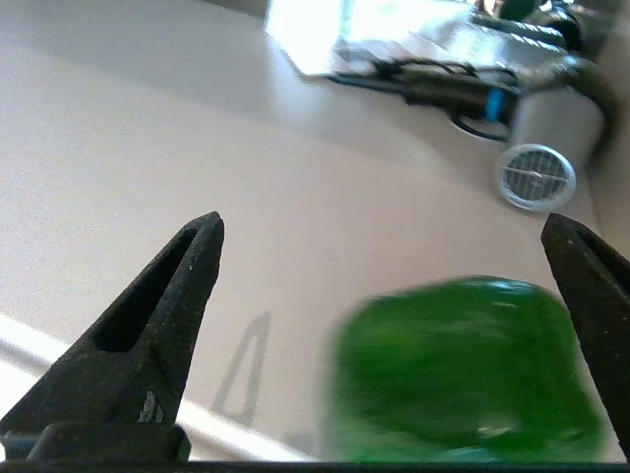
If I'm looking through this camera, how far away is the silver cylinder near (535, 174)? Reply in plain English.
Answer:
Looks like 0.258 m.
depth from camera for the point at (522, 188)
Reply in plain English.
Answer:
0.267 m, roughly.
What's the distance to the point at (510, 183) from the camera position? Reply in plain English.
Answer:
Around 0.267 m.
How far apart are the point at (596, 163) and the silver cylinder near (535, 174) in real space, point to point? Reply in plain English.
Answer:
That's roughly 0.084 m.
